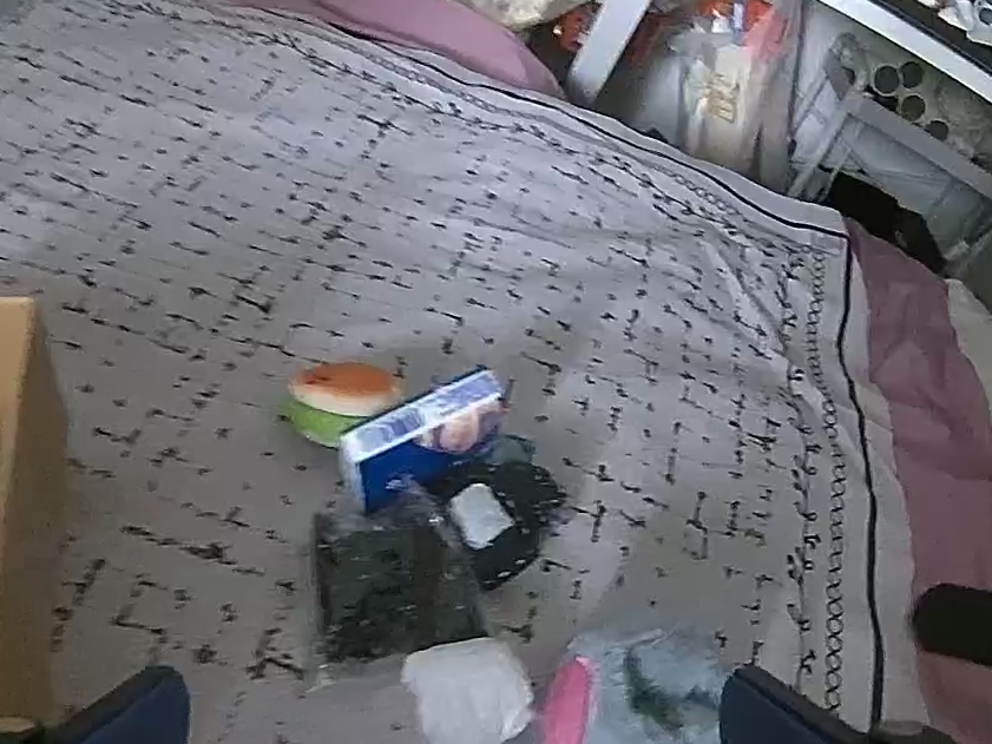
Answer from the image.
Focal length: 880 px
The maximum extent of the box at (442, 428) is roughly 75 millimeters.
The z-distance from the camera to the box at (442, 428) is 366 millimeters.
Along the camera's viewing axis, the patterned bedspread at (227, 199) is 534 millimeters out.
